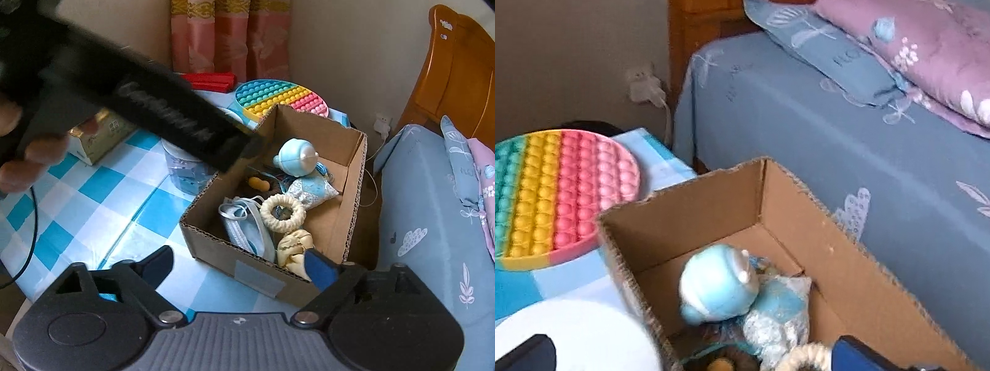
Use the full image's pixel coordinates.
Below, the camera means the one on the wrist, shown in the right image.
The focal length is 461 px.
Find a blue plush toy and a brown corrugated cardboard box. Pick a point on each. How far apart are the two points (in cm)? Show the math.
Blue plush toy: pixel (716, 287), depth ~ 27.1 cm
Brown corrugated cardboard box: pixel (878, 305), depth ~ 26.4 cm
Gap in the image plane ~ 10.0 cm
Depth gap = 27.1 - 26.4 = 0.7 cm
Straight-line distance = sqrt(gap in the image plane**2 + depth gap**2) = sqrt(10.0**2 + 0.7**2) = 10.0 cm
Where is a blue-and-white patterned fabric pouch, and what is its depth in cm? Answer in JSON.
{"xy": [777, 321], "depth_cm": 28.1}
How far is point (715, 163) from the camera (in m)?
1.089
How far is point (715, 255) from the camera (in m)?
0.277
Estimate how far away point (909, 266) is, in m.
0.660
